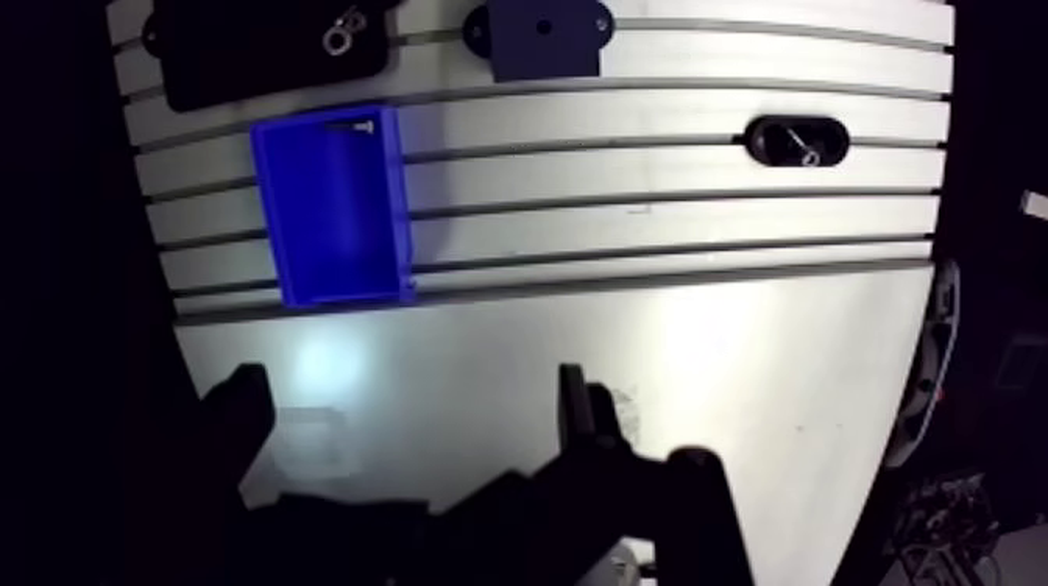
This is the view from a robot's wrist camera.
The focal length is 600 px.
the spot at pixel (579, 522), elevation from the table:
0.412 metres
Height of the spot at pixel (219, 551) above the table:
0.431 metres
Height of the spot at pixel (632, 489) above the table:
0.400 metres
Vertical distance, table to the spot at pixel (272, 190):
0.071 metres
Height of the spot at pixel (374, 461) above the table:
0.000 metres
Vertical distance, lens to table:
0.492 metres
